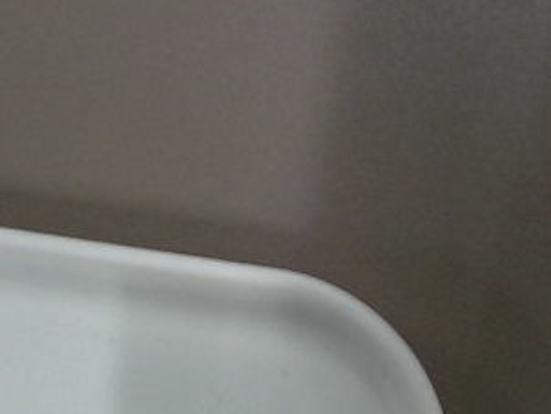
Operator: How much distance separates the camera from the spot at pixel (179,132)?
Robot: 0.170 m.
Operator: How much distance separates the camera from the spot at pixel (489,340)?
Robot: 0.155 m.
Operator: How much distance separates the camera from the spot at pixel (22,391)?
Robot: 0.171 m.
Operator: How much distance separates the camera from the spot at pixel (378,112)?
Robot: 0.163 m.
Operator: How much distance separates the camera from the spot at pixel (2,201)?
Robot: 0.177 m.
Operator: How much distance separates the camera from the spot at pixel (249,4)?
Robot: 0.170 m.
